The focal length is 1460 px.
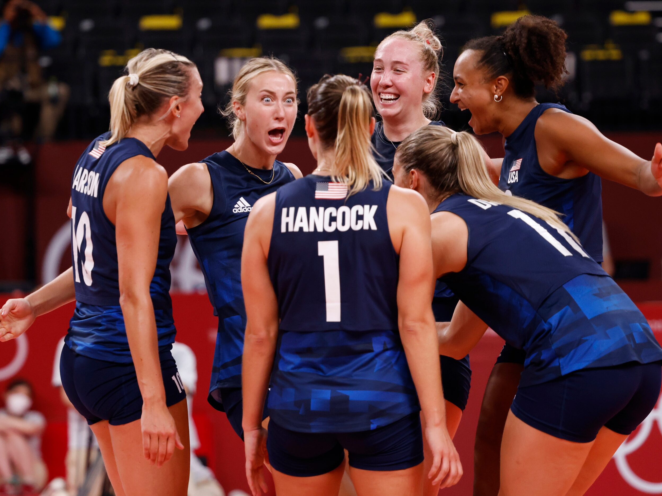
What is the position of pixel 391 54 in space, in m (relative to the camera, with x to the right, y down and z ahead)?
(0.28, -0.90, 6.81)

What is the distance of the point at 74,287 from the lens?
5.95 meters

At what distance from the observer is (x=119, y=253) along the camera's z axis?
496 cm

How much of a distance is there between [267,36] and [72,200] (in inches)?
626

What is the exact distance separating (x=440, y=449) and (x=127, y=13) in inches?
762

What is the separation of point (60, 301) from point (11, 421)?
515cm

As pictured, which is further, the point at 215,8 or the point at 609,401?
the point at 215,8

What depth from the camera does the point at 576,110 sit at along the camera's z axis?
1903cm

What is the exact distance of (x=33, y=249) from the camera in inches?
687

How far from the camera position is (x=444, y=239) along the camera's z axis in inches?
197

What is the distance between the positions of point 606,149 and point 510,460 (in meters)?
1.29

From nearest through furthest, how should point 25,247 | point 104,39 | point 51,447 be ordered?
point 51,447 < point 25,247 < point 104,39

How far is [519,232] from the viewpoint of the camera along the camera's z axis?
16.4 ft

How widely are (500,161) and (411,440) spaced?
2.90 m

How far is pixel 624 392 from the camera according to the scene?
470 cm

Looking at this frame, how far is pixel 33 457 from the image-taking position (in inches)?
439

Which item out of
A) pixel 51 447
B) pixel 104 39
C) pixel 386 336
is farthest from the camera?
pixel 104 39

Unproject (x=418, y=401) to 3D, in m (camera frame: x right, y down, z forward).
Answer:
(0.28, 0.49, 4.69)

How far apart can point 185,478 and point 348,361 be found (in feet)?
4.24

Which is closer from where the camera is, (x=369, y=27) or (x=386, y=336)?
(x=386, y=336)

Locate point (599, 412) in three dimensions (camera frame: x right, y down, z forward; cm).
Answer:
(87, 53, 472)

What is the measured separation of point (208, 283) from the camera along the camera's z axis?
6.05 metres

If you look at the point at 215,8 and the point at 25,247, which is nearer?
the point at 25,247
